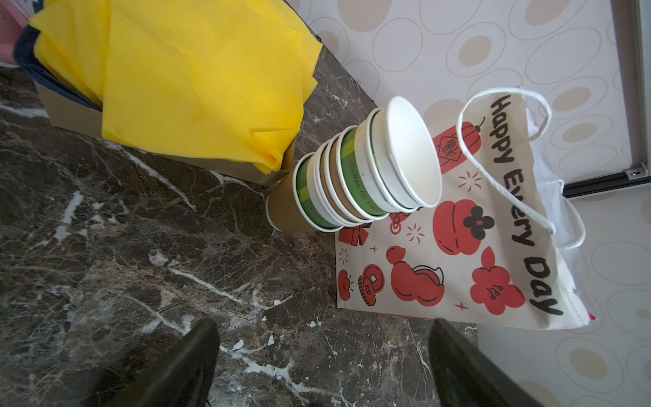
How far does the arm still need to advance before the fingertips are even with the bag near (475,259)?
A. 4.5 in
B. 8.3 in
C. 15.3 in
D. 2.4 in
A
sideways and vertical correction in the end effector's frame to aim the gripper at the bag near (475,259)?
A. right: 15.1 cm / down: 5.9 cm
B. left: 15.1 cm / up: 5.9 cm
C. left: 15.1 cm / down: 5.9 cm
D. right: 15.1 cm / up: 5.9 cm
A
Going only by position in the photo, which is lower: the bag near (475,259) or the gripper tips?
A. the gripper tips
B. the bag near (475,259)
A
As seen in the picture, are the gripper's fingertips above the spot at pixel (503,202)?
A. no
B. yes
A
